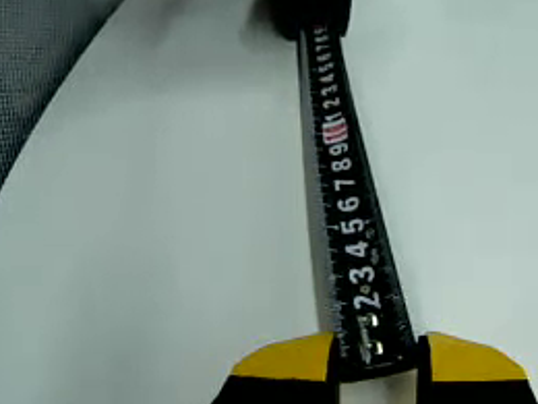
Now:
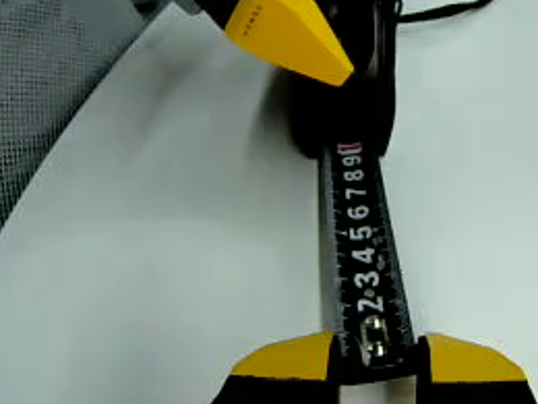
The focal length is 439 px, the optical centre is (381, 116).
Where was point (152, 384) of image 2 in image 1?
[166, 211]
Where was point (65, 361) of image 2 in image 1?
[91, 211]
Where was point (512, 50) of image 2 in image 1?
out of view
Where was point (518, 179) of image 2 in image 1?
[450, 59]
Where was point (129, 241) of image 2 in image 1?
[144, 119]
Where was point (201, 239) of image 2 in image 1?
[204, 110]
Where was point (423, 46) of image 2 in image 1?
out of view
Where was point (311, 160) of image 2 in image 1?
[287, 54]
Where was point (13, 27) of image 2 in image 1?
out of view
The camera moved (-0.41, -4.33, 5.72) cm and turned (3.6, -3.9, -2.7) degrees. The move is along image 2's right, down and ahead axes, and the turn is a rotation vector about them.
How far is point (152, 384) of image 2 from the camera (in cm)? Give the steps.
Match in image 1: (166, 211)
Lens distortion: too large to triangulate
Estimated depth ≈ 11.3 cm
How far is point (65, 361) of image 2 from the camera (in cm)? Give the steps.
Match in image 1: (91, 211)
Lens distortion: too large to triangulate
Estimated depth ≈ 11.1 cm
